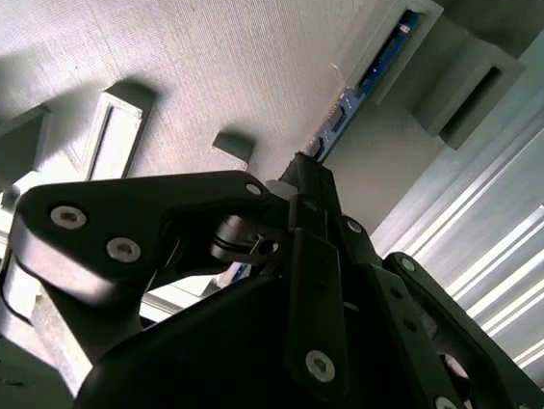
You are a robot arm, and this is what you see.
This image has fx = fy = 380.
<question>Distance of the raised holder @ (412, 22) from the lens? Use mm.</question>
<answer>120</answer>
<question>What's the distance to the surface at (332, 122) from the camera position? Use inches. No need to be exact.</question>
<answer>6</answer>
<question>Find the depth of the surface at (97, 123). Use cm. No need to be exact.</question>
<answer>16</answer>
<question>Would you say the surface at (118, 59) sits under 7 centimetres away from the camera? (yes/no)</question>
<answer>no</answer>
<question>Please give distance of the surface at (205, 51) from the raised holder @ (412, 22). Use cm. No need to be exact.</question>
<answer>8</answer>
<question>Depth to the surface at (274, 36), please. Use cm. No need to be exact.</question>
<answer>15</answer>
